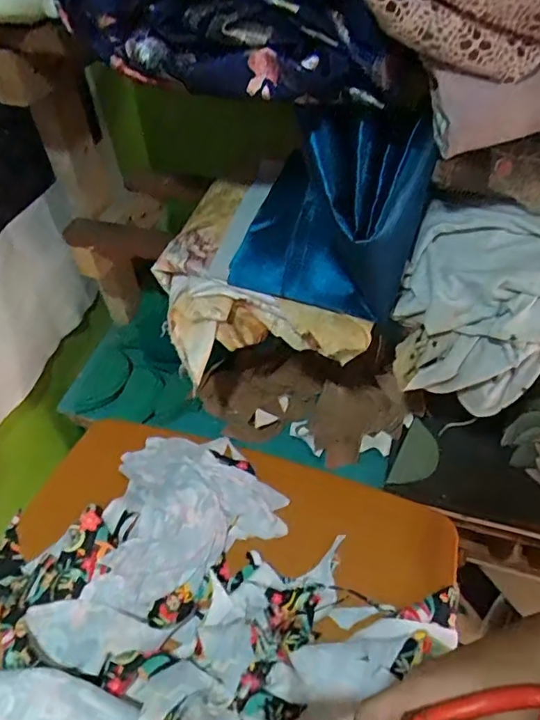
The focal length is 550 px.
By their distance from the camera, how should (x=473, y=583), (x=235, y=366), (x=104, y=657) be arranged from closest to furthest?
(x=104, y=657) < (x=235, y=366) < (x=473, y=583)

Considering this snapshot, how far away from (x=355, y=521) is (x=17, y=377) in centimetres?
54.7

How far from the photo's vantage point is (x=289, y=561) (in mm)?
578

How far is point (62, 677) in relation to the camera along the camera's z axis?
473mm

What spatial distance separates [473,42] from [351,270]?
230mm

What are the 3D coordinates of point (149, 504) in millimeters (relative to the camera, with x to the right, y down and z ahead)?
(-134, 161, 609)

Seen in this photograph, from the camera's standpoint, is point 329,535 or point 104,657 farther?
point 329,535

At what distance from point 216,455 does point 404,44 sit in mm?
460

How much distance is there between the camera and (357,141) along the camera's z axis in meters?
0.495

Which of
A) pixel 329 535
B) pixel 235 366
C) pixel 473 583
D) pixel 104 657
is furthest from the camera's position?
pixel 473 583

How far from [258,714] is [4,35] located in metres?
0.679

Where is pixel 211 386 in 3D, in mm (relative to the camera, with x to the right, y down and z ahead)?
(-87, 40, 817)

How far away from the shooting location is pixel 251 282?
0.577 m

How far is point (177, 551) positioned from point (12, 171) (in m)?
0.524

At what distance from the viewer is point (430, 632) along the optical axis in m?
0.515

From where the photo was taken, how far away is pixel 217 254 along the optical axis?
60.1 centimetres

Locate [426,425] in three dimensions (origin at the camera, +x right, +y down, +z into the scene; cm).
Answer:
(22.7, 9.6, 79.5)

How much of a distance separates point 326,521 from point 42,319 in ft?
1.787

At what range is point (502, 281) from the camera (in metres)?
0.506

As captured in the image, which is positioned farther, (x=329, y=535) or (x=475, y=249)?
(x=329, y=535)

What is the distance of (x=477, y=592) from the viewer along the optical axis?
1177 millimetres

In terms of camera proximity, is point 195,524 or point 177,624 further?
point 195,524

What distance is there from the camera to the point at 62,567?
21.95 inches
